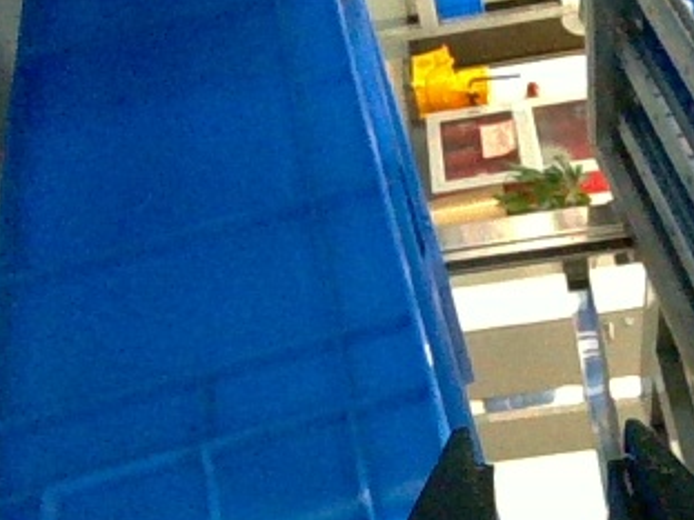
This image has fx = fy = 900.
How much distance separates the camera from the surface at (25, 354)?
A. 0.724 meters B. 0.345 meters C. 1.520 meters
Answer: B.
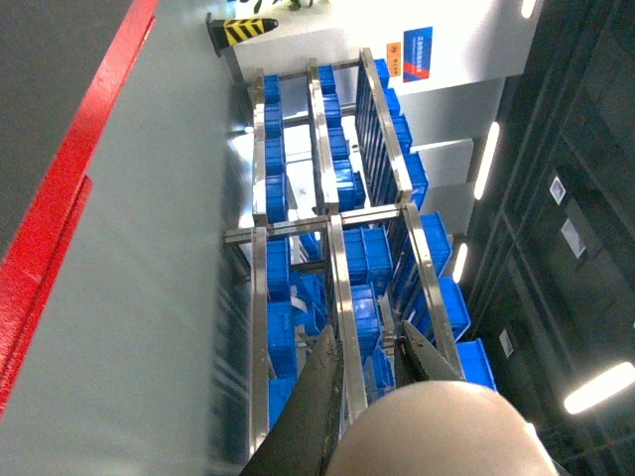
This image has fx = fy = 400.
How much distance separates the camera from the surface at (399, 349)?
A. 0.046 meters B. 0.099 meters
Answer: B.
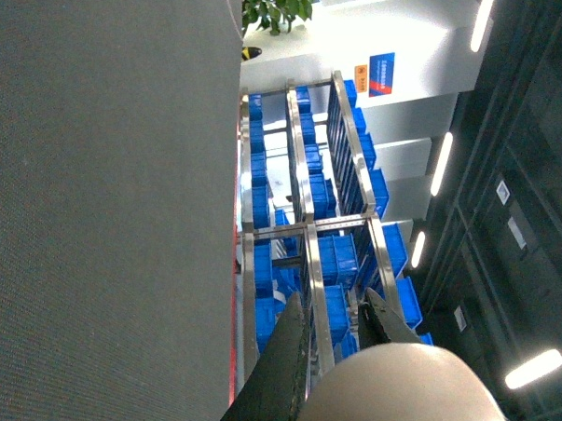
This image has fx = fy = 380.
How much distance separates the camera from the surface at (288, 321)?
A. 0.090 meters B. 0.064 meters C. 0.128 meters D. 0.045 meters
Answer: A.
